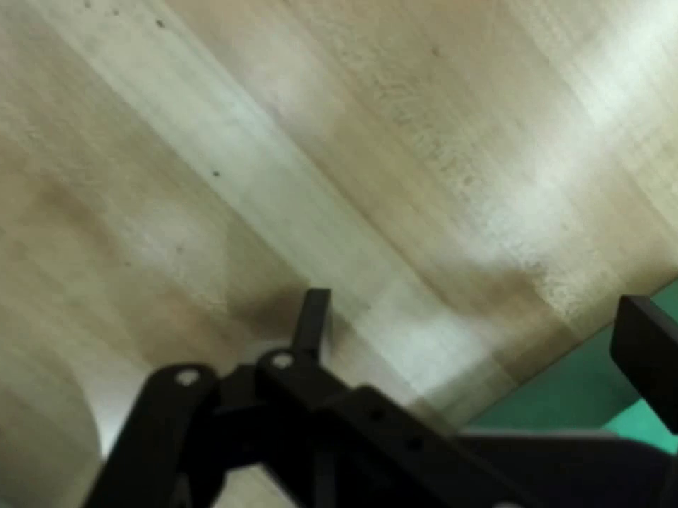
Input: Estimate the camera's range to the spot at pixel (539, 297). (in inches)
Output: 6.9 inches, roughly.
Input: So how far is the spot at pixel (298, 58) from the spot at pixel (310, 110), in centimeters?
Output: Straight line: 1.5 centimeters.
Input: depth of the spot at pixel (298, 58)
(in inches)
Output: Maybe 6.1 inches.
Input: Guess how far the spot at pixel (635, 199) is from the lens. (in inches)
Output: The camera is 6.9 inches from the spot at pixel (635, 199).
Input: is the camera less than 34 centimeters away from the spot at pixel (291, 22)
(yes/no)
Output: Yes
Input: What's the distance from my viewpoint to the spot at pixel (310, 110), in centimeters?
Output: It's about 15.6 centimeters away.
